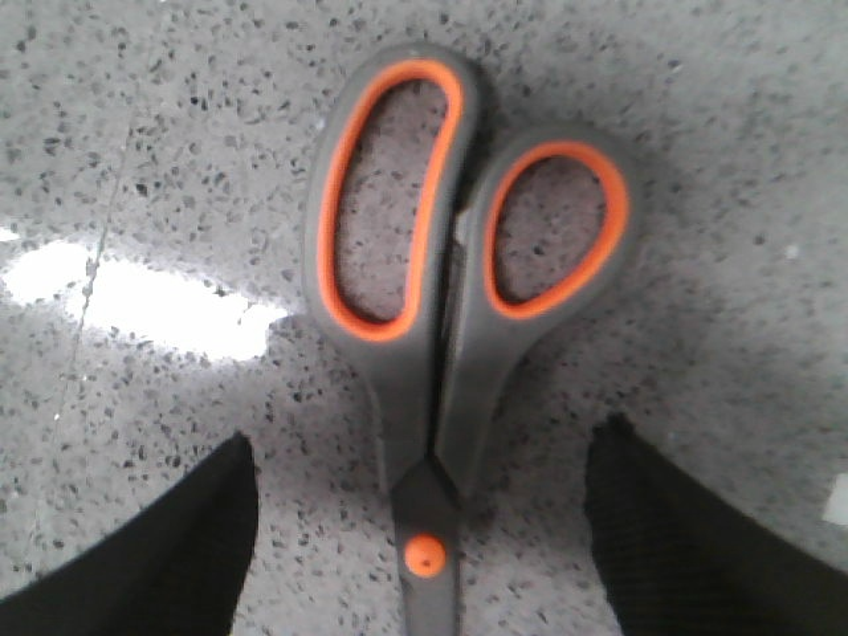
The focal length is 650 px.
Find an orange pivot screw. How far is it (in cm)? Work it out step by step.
Location: (424, 555)
Edges: (425, 533), (425, 577)
Size in the image = 577 − 533 = 44 px
Real size ≈ 1.1 cm
Distance = focal length × real size ÷ size in the image = 650 × 1.1 ÷ 44 = 16.3 cm
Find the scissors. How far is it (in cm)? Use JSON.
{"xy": [398, 384], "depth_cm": 15.9}
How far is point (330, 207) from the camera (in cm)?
15.7
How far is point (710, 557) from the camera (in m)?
0.073
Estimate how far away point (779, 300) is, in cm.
17.0
